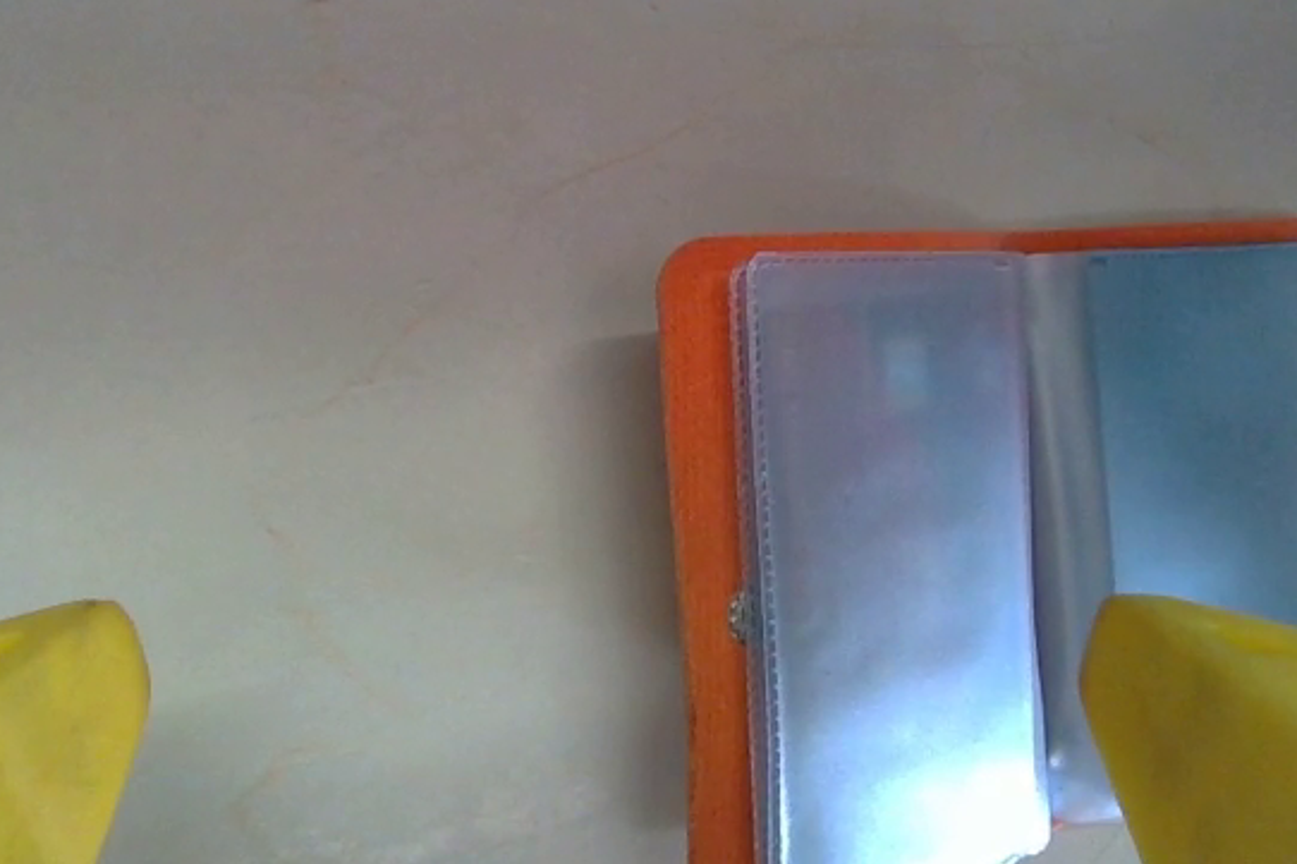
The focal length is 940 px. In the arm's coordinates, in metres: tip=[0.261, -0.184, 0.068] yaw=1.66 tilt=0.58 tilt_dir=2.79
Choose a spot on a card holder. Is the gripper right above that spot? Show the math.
Card holder: at (884, 441)
Where the gripper would land: (517, 552)
Error right in the picture ≈ 0.049 m
Error up in the picture ≈ 0.017 m
Picture right, in the arm's axes = (cos(yaw), sin(yaw)) = (cos(1.66), sin(1.66)) = (-0.089, 0.996)
Picture up, in the arm's axes = (-sin(yaw), cos(yaw)) = (-0.996, -0.089)
Move = error right × picture right + error up × picture up = 0.049 × (-0.089, 0.996) + 0.017 × (-0.996, -0.089) = (-0.021, 0.047) m
Target = tip + move = (0.261, -0.184) + (-0.021, 0.047) = (0.240, -0.137) m
Distance to move = √((-0.021)² + 0.047²) = 0.051 m
Lined up (within 0.02 m)? 0.051 ≥ 0.02, so no
